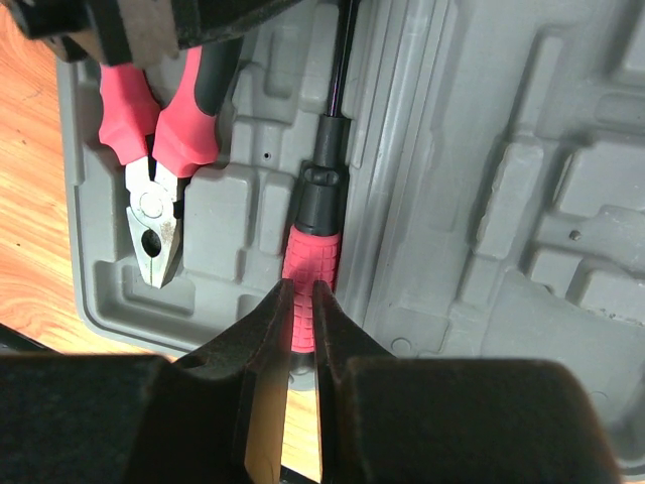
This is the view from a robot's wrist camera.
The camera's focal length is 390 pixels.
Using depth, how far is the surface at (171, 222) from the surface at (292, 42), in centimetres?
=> 8 centimetres.
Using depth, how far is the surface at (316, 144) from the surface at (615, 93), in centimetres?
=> 10 centimetres.
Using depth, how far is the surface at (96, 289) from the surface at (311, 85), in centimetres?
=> 13 centimetres.
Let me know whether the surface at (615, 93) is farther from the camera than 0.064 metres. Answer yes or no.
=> Yes.
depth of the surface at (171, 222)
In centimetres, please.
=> 16 centimetres.
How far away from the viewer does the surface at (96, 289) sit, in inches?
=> 7 inches.
